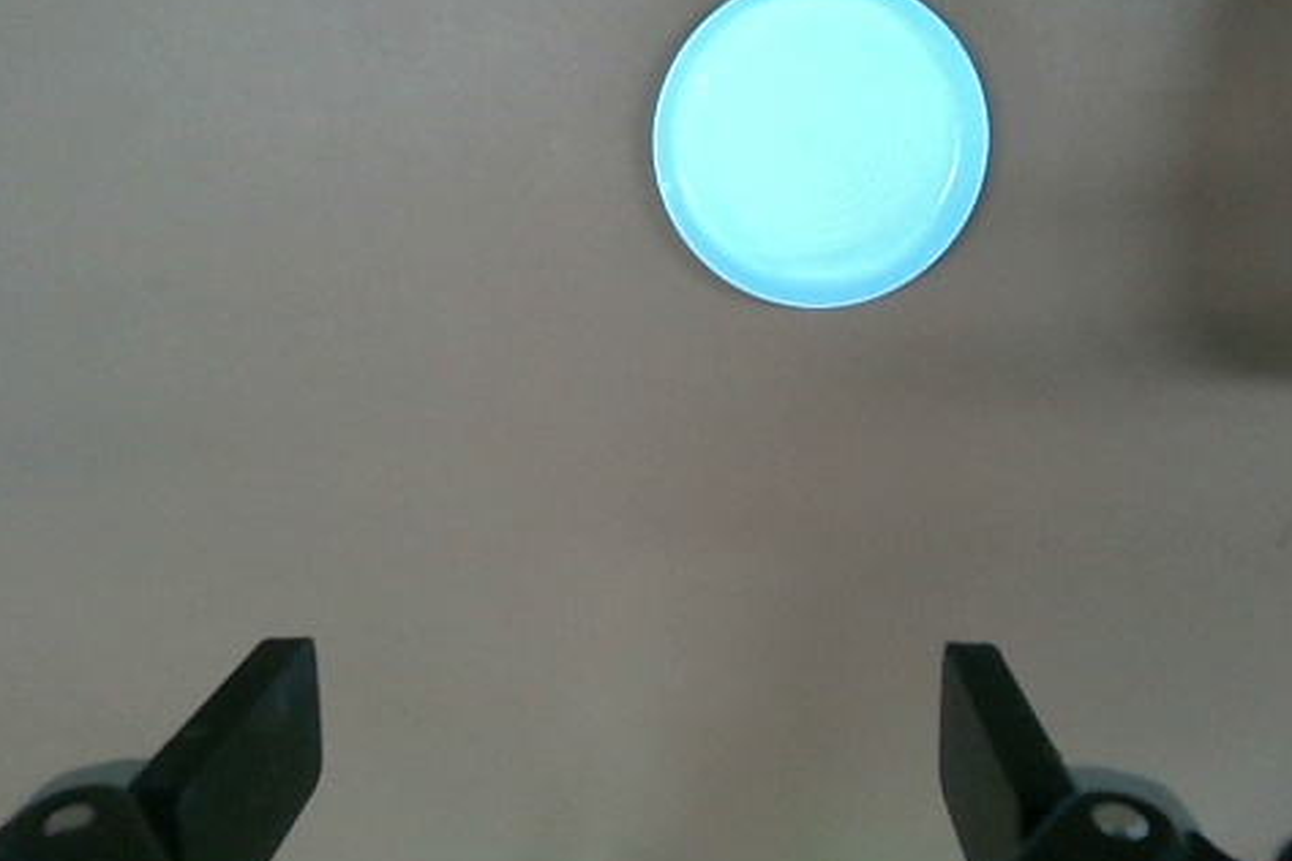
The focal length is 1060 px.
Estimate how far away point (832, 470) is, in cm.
64.3
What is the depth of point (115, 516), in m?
0.671
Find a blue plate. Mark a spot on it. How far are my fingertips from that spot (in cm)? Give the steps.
Where the fingertips would meet: pixel (629, 702), depth: about 16.4 cm
Blue plate: pixel (824, 115), depth: about 59.4 cm
Ahead = object depth - fingertip depth = 59.4 - 16.4 = 43.0 cm
Right of the fingertips: about 8.3 cm
Down from the fingertips: about -16.8 cm
Total distance = sqrt(ahead^2 + right^2 + down^2) = sqrt(43.0^2 + 8.3^2 + (-16.8)^2) = 46.9 cm
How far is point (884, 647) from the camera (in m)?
0.665
